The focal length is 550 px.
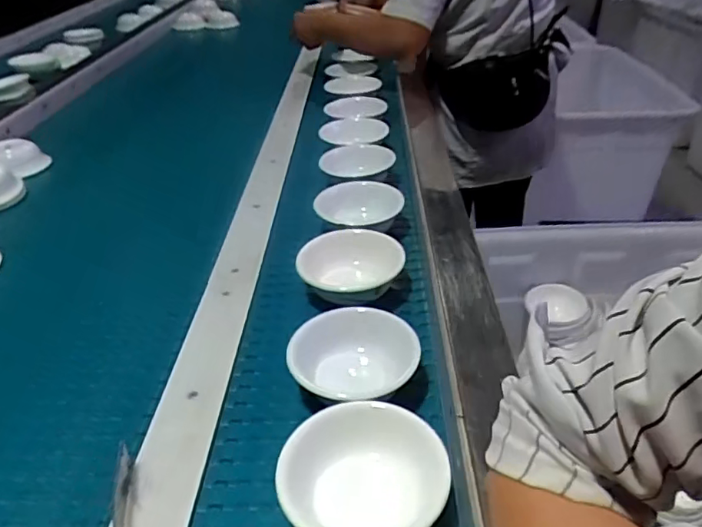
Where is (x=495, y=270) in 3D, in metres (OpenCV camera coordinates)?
(0.270, 0.014, 1.026)

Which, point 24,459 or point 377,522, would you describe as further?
point 24,459

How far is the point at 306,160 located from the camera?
2.704ft

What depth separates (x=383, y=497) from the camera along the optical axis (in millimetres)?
358

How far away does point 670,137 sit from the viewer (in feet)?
5.566

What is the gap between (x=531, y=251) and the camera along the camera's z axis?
101.6cm

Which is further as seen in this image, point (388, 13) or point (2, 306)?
point (388, 13)

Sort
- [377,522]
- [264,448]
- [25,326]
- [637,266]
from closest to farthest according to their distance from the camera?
[377,522], [264,448], [25,326], [637,266]

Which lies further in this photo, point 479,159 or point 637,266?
point 479,159

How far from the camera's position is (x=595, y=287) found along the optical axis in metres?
1.041

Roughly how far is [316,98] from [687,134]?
6.246 feet

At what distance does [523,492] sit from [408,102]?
885mm

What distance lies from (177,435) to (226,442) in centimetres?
4.2

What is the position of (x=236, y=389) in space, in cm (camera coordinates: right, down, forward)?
(-10.4, 11.5, 49.7)

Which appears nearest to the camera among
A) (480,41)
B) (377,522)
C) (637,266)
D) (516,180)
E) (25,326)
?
(377,522)

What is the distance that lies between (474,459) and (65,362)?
1.336 feet

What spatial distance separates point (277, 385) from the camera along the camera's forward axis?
499 mm

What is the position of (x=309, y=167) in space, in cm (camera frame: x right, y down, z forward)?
(-6.2, -14.2, 80.5)

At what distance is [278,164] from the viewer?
886mm

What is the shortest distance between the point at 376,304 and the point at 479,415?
0.644ft

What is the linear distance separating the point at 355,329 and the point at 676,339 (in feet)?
0.978

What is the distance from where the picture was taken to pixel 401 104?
0.952m

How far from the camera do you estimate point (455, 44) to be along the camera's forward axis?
1.154m
